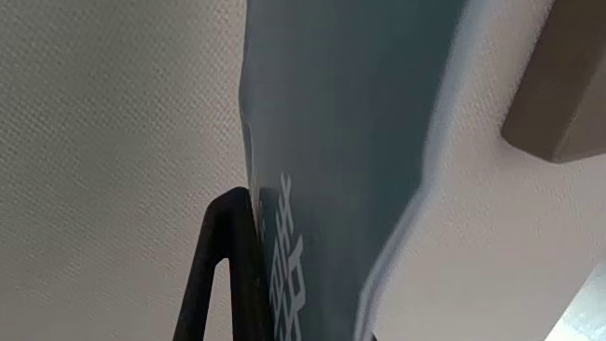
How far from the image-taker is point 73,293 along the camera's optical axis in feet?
0.543

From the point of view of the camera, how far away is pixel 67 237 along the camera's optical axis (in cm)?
15.2

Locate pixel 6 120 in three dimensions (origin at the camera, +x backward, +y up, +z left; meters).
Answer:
(-0.124, 0.011, 0.064)

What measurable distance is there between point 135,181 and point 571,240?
21.8 cm

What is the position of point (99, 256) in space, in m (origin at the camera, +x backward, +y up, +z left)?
(-0.162, -0.024, 0.057)

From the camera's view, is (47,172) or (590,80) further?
(590,80)

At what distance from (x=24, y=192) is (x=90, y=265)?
0.034 metres

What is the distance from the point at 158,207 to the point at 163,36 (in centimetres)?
5.0

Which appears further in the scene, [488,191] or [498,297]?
[498,297]

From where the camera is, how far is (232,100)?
0.150 metres

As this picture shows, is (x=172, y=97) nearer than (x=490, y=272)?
Yes

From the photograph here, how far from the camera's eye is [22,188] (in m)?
0.137

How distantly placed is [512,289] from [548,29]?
0.470ft

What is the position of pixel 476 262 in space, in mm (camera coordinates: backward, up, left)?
(-264, -39, -71)

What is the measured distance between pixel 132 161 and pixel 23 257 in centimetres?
4.0

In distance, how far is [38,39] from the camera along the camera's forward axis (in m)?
0.117

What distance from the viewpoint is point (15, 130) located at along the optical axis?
4.98 inches

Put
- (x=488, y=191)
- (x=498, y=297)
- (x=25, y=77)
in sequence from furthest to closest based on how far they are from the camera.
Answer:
(x=498, y=297)
(x=488, y=191)
(x=25, y=77)

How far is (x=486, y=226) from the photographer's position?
24.8 centimetres

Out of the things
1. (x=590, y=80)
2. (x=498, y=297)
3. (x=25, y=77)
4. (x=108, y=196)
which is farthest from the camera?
(x=498, y=297)

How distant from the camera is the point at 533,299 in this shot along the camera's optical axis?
316 mm

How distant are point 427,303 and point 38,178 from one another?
0.604 feet

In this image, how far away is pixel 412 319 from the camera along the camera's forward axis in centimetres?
27.3
